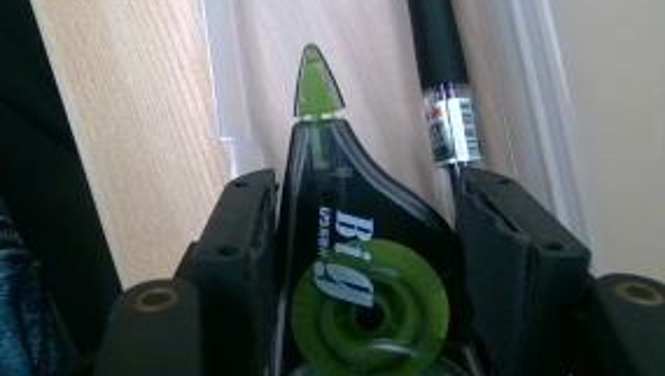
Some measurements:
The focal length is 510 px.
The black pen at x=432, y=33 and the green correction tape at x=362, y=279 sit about 3 inches from each other.
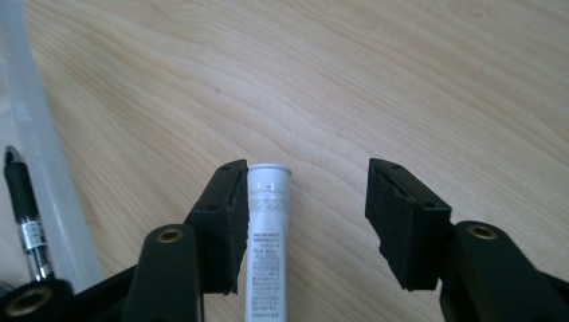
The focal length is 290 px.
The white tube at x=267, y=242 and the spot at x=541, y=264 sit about 6 inches from each other.
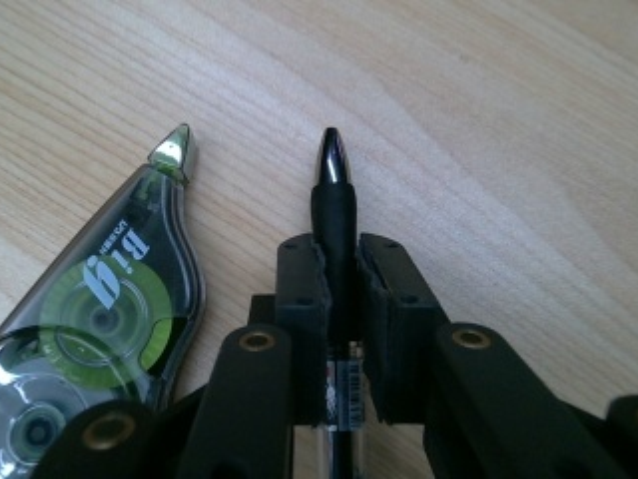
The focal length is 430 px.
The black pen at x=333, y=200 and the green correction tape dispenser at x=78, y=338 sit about 3 inches from each other.
